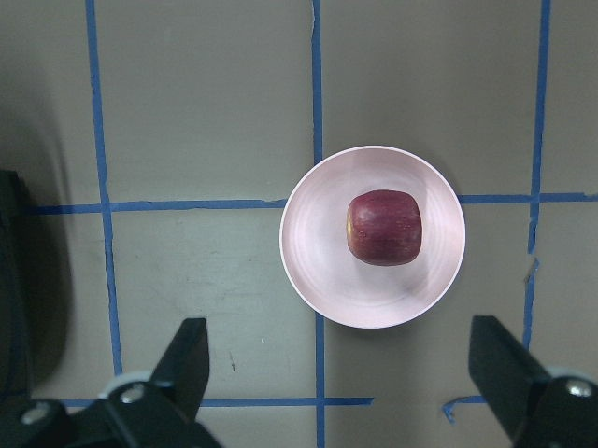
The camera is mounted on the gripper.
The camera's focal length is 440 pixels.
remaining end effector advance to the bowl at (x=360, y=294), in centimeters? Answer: 32 centimeters.
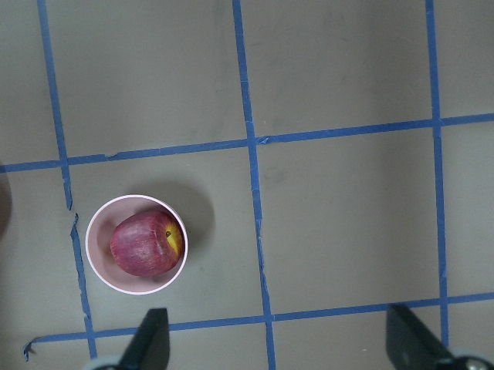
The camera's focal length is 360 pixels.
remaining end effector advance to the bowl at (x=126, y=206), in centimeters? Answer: 29 centimeters.
